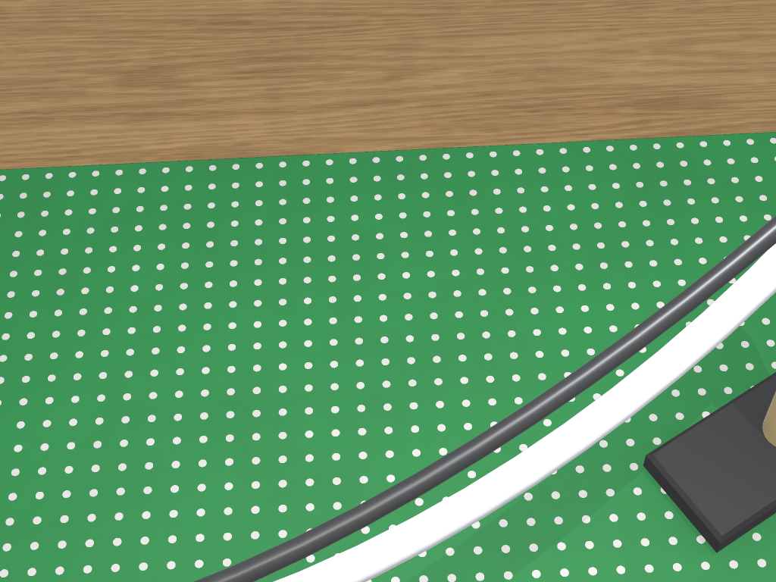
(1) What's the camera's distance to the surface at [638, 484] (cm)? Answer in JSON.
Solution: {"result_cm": 68.2}
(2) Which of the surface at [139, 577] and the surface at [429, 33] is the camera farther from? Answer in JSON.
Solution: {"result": "surface at [429, 33]"}
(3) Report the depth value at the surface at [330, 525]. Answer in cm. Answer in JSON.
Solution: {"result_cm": 45.2}
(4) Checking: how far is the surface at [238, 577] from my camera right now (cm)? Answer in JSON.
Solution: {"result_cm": 43.4}
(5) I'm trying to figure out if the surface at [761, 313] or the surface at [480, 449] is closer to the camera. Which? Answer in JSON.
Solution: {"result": "surface at [480, 449]"}
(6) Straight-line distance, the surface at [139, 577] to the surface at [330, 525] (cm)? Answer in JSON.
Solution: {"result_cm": 24.0}
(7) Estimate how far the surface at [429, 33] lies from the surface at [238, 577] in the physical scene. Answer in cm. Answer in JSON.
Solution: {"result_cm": 143.1}
